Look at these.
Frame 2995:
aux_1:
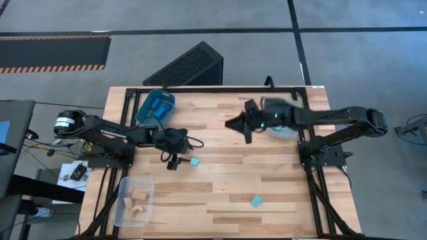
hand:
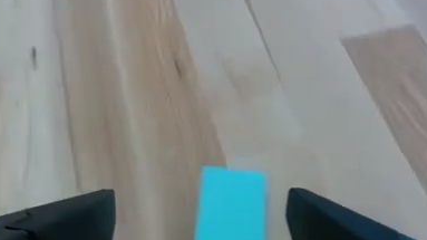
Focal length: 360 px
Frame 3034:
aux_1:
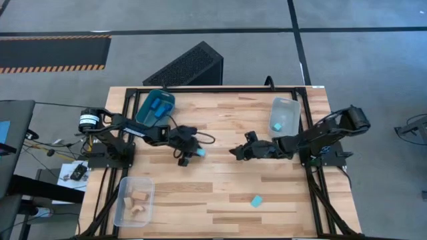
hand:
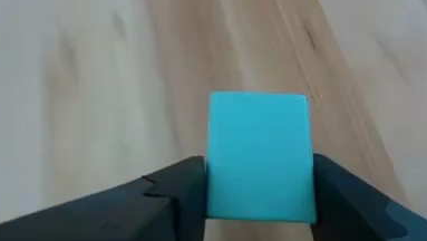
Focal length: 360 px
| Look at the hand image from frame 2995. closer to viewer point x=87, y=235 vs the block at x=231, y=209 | Point x=87, y=235 |
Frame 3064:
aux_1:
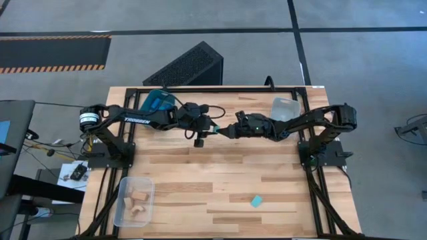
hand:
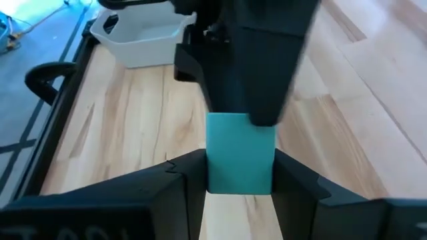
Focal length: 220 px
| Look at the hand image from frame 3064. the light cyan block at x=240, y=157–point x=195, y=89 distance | 252 mm |
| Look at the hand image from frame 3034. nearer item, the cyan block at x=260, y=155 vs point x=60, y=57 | The cyan block at x=260, y=155 |
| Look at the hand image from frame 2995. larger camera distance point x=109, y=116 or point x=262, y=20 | Point x=262, y=20 |
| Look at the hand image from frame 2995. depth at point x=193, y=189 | 179 mm |
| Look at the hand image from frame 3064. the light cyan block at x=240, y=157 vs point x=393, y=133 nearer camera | The light cyan block at x=240, y=157 |
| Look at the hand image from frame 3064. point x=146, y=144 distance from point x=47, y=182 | 149 mm |
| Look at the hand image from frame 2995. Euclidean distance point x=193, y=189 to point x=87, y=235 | 103 mm |
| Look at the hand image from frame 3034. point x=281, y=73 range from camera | 152 mm |
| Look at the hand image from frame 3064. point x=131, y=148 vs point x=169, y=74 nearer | Point x=131, y=148 |
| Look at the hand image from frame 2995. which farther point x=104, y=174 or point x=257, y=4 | Point x=257, y=4 |
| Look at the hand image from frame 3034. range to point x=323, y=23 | 160 mm |
